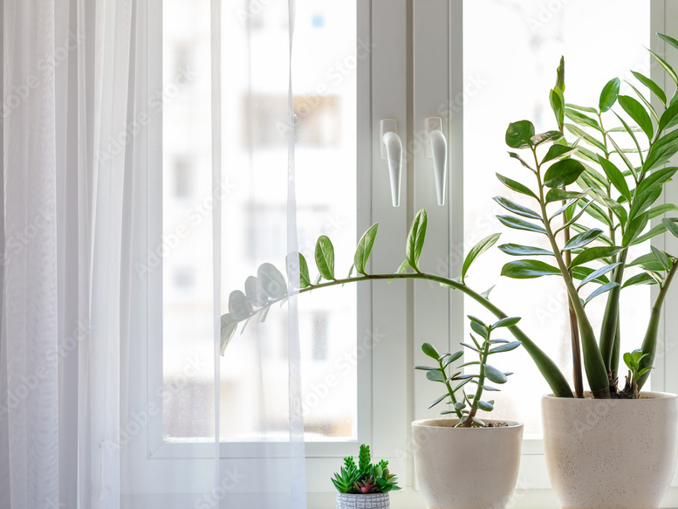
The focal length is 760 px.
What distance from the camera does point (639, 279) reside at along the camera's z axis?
1186 millimetres

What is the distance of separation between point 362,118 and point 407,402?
505 millimetres

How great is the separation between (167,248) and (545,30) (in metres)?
0.79

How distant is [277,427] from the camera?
1.05 m

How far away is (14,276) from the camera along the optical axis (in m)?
1.07

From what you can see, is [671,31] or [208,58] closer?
[208,58]

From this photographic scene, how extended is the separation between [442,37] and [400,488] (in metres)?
0.77

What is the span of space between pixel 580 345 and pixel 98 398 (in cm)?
79

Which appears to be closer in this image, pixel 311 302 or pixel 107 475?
pixel 107 475

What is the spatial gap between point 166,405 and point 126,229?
0.25 meters

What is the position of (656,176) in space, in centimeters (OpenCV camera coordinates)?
(49, -12, 115)

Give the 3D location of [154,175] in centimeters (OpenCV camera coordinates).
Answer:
(-26, -11, 107)

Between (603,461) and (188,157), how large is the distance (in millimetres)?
762

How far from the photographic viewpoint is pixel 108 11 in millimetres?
1070

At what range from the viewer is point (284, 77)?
1.08 metres

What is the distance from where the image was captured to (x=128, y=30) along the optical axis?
3.50 feet

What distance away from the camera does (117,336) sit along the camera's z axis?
41.3 inches

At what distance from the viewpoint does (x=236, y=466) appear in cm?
104

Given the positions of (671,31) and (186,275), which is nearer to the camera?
(186,275)

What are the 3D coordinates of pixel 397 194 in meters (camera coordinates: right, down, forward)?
(0.10, -0.10, 1.30)

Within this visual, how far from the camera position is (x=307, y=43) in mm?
1316
